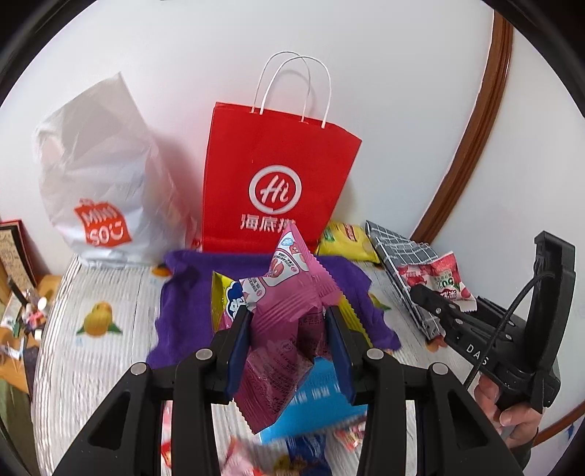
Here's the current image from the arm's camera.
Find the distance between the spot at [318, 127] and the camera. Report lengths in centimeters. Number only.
28.5
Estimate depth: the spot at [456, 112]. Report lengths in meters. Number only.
0.404
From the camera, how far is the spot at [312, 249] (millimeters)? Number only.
451
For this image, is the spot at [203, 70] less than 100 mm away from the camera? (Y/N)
N
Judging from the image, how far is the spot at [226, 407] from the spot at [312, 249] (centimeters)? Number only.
32.7
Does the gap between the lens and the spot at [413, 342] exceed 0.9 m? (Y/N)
N
